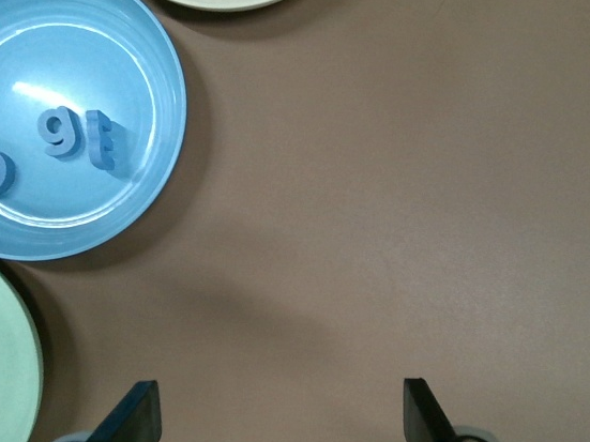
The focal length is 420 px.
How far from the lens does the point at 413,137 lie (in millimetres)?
297

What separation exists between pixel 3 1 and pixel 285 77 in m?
0.198

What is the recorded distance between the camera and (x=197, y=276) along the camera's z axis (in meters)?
0.293

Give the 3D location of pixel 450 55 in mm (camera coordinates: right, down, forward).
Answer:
(113, -121, 300)

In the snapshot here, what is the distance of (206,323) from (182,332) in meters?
0.018

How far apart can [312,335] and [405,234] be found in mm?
97

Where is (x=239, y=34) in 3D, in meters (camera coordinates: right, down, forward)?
(-0.040, -0.135, 0.306)

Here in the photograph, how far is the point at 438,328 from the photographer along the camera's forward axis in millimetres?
286

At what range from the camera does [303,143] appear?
0.299 metres

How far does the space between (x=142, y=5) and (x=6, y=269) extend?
205 mm

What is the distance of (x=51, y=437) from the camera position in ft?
0.944

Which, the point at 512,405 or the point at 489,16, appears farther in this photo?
the point at 489,16

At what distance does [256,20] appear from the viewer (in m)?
0.306

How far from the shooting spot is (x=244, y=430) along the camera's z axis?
0.284 metres

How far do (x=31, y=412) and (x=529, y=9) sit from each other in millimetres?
446

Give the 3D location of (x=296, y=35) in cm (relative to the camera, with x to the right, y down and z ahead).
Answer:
(0.1, -13.4, 30.4)

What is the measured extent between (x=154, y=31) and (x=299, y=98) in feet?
0.347

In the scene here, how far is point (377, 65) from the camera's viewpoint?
0.301 metres

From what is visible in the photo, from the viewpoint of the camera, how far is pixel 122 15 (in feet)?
0.960
